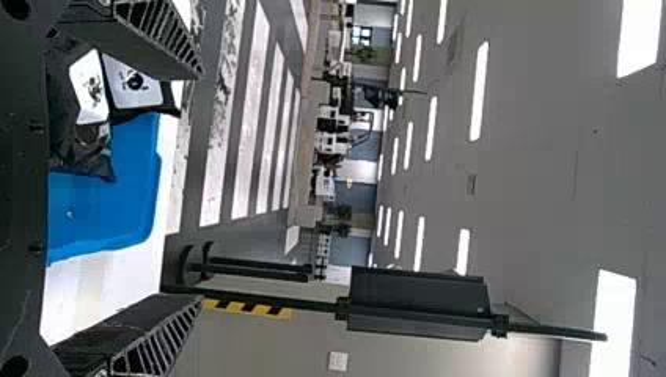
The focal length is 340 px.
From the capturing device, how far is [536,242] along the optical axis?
9.044 ft

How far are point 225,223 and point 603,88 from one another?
307.7cm

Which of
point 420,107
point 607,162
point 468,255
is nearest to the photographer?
point 607,162

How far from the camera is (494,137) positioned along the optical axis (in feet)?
12.24

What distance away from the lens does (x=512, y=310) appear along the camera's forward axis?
9.628 ft

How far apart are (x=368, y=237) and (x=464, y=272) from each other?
22.297 feet

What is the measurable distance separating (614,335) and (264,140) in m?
3.67

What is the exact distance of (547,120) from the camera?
2.78m

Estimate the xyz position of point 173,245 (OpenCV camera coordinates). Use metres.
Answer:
(-1.040, 0.385, 2.199)

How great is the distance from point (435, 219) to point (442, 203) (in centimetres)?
36.2

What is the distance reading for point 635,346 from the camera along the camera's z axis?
1.78m

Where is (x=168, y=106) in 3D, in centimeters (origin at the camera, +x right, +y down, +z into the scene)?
(-21.8, -10.7, 44.7)

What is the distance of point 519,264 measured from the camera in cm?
298.8

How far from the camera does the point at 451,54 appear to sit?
562.1 cm

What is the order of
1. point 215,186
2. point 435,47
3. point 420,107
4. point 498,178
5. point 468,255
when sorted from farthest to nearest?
point 420,107, point 435,47, point 468,255, point 498,178, point 215,186

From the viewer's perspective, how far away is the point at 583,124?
234.0cm

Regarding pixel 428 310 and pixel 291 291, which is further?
pixel 291 291

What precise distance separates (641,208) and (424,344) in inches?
59.90

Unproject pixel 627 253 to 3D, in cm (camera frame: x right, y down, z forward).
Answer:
(164.3, 37.6, 188.4)

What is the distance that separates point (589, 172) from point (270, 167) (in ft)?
11.70

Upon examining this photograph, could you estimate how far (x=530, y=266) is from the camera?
2.81 metres

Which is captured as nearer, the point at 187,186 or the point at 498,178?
the point at 187,186
